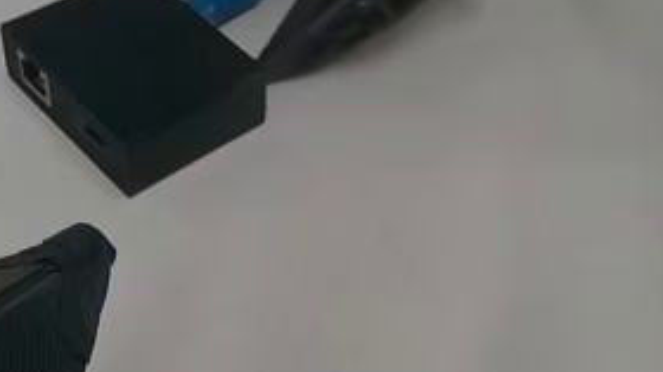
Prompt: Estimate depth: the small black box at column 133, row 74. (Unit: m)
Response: 0.223 metres.

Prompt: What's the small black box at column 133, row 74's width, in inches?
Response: 2.1 inches.

